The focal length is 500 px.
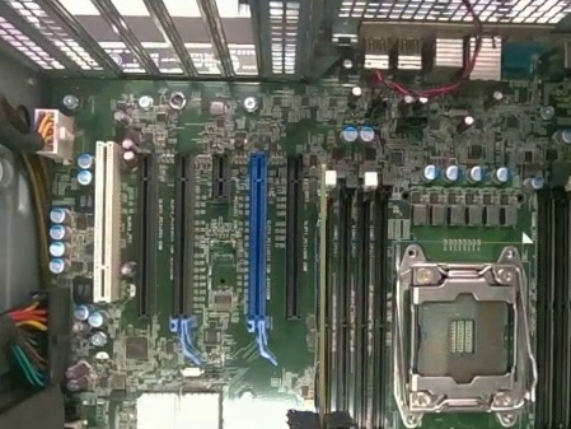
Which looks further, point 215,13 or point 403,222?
point 403,222

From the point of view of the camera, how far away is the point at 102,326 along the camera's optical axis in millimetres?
277

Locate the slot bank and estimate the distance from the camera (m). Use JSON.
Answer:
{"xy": [359, 312], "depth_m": 0.278}

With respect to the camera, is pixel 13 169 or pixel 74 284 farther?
pixel 74 284

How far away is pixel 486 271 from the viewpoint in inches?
11.03

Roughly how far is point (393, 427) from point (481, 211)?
0.433 ft

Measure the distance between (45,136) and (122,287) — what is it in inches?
3.46

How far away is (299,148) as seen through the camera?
28.6cm

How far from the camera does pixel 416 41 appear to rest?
0.883 feet

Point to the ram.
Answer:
(323, 337)

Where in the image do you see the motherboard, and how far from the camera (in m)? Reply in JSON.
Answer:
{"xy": [209, 120], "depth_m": 0.286}

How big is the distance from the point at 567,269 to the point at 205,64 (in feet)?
0.76

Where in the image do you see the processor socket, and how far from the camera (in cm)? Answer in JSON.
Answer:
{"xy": [464, 337], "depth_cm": 27.7}

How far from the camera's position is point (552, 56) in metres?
0.28

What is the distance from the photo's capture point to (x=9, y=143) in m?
0.23

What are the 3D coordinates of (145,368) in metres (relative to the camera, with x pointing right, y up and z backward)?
(-0.078, -0.086, -0.277)

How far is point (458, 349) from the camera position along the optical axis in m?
0.28

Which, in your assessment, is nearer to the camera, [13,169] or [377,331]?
[13,169]

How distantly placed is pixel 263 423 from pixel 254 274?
0.08m

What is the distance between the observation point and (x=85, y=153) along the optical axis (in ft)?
0.91

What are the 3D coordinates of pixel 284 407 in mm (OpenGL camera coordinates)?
(-1, -109, -276)
